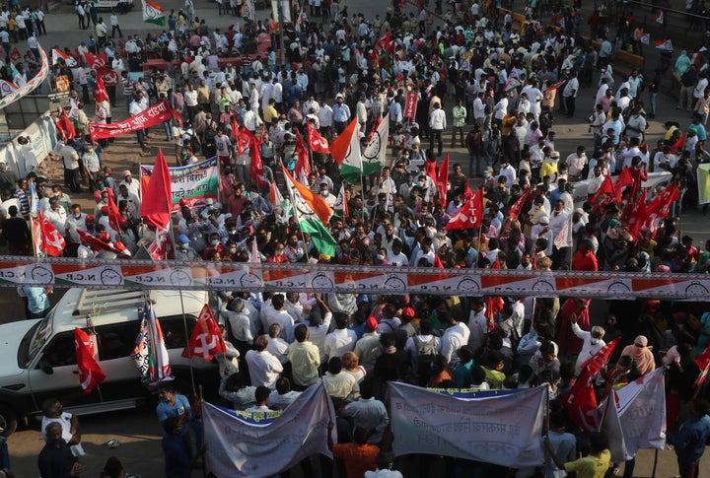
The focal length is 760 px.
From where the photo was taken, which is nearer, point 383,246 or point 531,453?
point 531,453

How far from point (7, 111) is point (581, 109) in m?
16.5

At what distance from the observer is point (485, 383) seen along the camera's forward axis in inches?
326

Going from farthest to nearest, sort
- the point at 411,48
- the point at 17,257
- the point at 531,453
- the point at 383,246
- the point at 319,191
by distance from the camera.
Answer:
1. the point at 411,48
2. the point at 319,191
3. the point at 383,246
4. the point at 17,257
5. the point at 531,453

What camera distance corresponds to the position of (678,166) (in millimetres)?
14641

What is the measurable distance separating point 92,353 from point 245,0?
27.6 m

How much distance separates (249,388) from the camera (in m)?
8.59

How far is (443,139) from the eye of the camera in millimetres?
20703

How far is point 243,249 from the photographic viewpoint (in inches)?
453

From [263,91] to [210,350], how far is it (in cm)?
1244

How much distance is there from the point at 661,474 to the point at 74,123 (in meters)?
16.0

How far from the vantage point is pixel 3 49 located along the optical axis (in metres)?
32.9

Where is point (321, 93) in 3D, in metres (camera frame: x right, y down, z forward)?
(-1.04, -4.61, 24.06)

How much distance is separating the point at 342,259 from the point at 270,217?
2216 mm

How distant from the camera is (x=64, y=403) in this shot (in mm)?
9719

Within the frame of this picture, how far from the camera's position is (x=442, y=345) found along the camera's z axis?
9.35 metres

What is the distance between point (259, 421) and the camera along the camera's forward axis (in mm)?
7910

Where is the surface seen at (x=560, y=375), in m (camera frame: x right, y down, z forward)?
(2.32, 1.54, 8.58)

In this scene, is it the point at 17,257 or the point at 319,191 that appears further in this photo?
the point at 319,191

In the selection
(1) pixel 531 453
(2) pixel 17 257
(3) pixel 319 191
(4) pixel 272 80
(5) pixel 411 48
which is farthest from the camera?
(5) pixel 411 48

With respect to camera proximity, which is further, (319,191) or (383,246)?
(319,191)

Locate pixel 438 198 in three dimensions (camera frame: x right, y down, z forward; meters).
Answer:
(1.51, -0.73, 13.82)

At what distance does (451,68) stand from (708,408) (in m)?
16.8
